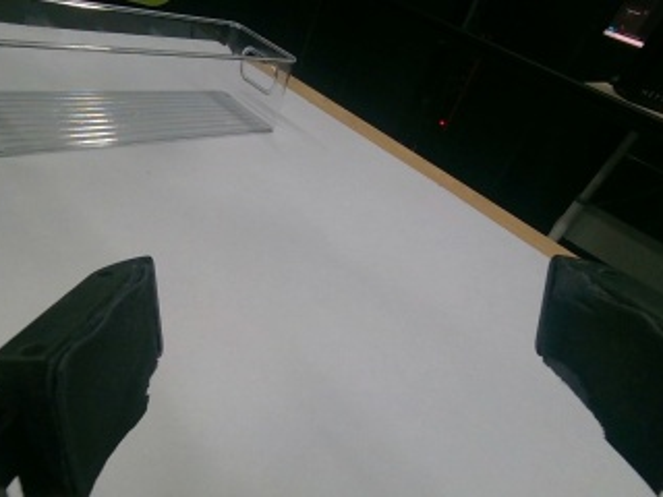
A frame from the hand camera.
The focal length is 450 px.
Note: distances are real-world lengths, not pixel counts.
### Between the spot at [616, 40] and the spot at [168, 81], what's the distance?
57.8 in

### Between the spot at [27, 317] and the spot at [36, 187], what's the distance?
4.2 in

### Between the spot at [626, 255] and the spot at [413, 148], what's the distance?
35.1 in

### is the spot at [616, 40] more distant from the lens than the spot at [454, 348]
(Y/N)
Y

